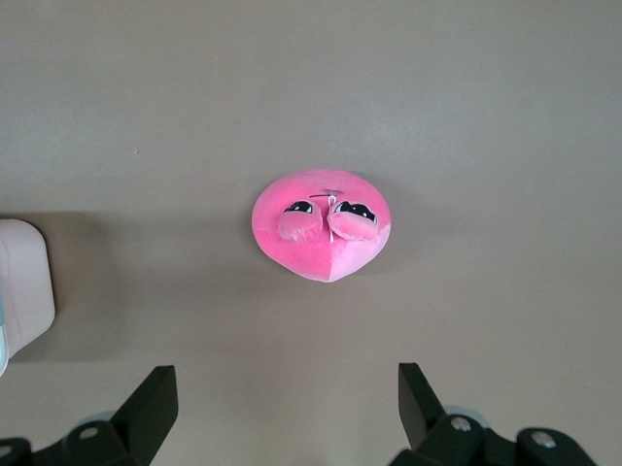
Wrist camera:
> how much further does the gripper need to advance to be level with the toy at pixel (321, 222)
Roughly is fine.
10 in
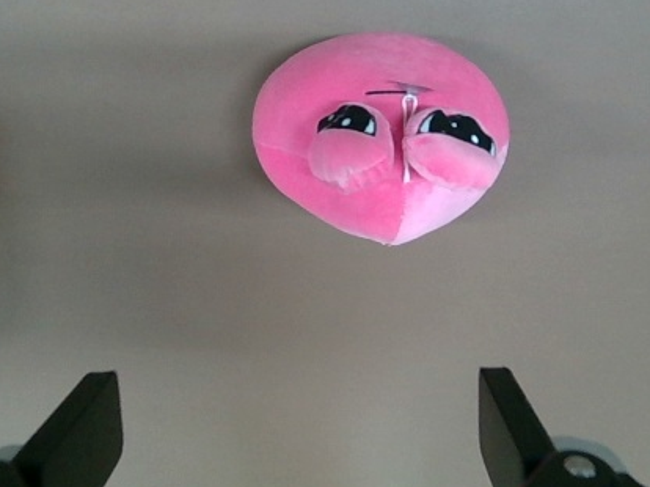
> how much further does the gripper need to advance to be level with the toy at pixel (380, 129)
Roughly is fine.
8 in
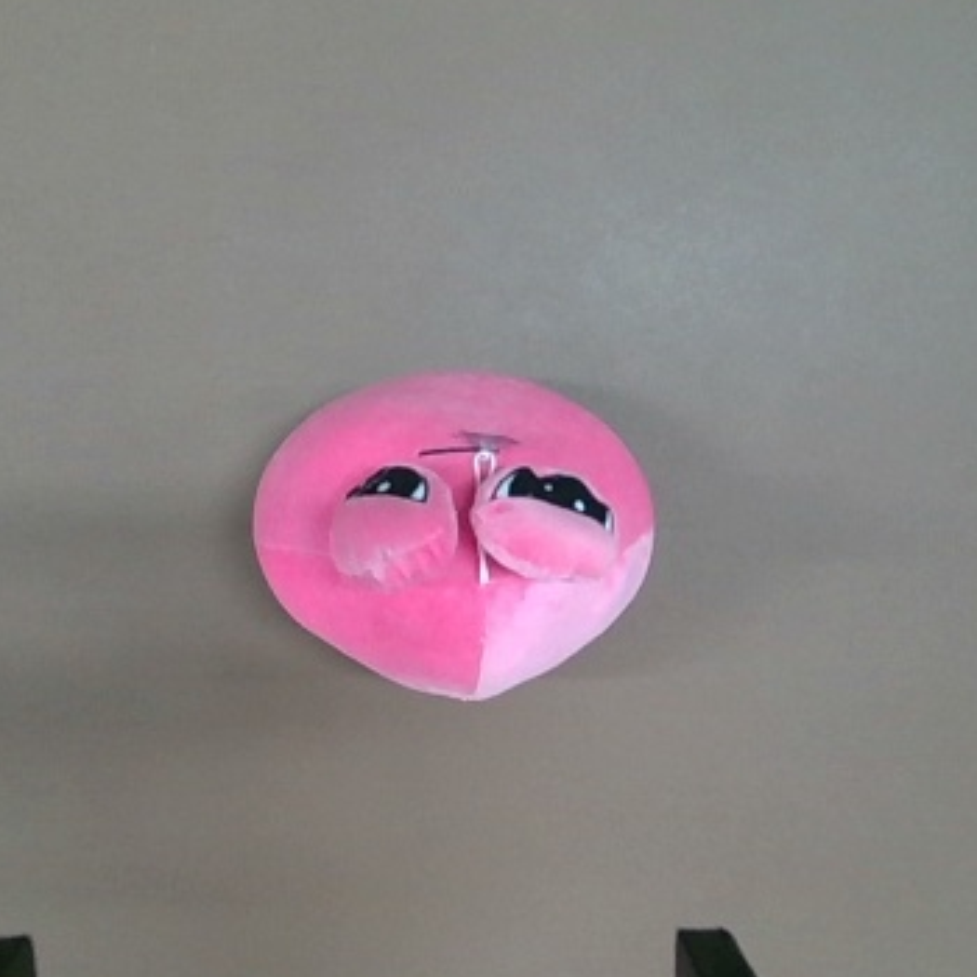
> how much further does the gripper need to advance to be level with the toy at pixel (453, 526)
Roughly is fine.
10 in
